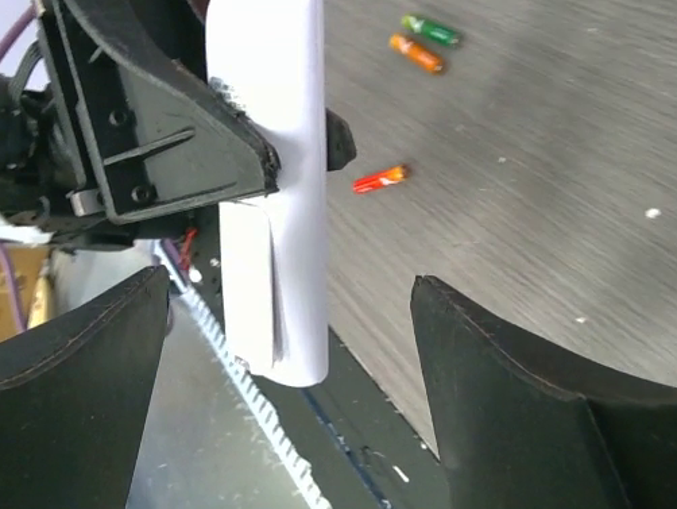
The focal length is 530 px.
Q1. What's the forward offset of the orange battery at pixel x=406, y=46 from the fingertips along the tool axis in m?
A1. It's 0.217 m.

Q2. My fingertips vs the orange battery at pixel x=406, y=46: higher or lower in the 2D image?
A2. In the 2D image, the fingertips appear lower than the orange battery at pixel x=406, y=46.

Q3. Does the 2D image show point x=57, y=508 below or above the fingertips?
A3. Point x=57, y=508 appears below the fingertips in the 2D image.

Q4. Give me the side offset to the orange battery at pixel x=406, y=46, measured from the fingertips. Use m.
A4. Approximately 0.071 m to the right.

